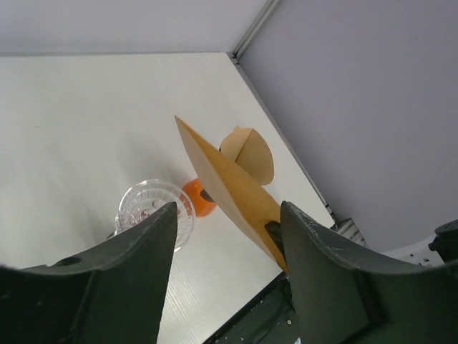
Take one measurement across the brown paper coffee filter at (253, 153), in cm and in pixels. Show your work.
Actual size ≈ 9.9 cm
Endpoints: (230, 135), (273, 169)
Size in the image = √((273 - 230)² + (169 - 135)²) = 55 px
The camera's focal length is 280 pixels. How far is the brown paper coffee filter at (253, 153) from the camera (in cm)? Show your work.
Distance from the camera = focal length × actual size / size in the image = 280 × 9.9 / 55 = 50.4 cm
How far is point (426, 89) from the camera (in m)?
0.689
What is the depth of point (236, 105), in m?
0.900
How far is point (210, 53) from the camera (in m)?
0.959
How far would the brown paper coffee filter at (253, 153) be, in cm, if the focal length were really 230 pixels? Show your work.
Distance from the camera = focal length × actual size / size in the image = 230 × 9.9 / 55 = 41.4 cm
